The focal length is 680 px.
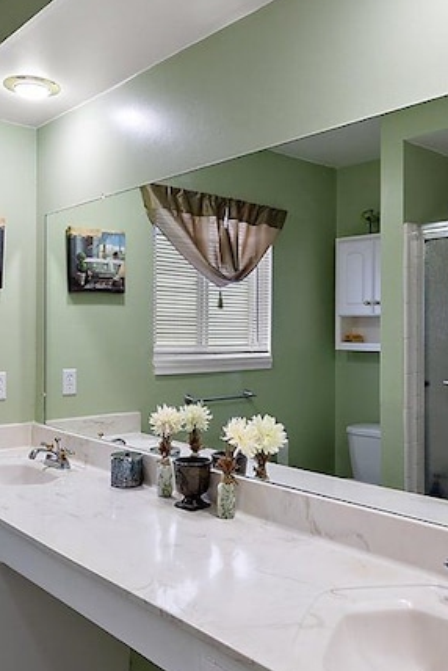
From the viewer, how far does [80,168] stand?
2732 mm

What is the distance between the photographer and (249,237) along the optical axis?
1.98 m

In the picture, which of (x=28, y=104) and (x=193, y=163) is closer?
(x=193, y=163)

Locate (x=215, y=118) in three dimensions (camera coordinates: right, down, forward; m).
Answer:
(-0.03, -0.67, 2.08)

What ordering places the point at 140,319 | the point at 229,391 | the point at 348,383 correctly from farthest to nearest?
1. the point at 140,319
2. the point at 229,391
3. the point at 348,383

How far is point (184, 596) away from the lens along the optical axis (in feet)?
4.30

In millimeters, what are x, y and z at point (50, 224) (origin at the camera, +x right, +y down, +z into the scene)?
(-759, -483, 2936)

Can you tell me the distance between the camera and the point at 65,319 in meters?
2.85

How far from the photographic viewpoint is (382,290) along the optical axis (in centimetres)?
163

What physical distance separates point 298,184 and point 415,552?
96cm

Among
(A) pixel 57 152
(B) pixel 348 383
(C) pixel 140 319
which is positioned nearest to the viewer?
(B) pixel 348 383

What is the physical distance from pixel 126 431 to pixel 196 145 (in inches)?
41.5

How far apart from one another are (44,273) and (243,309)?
1.31 m

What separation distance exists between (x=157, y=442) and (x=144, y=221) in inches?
30.4

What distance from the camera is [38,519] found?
1864 mm

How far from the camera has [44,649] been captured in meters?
2.21

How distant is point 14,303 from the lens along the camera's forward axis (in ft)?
9.73

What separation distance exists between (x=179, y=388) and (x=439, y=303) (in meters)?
0.96

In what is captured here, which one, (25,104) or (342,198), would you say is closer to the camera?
(342,198)

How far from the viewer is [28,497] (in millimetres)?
2115

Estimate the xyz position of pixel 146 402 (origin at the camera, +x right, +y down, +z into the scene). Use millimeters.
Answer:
(-276, 233, 2386)

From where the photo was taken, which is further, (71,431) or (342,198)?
(71,431)

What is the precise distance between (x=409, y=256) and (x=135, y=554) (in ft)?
3.05
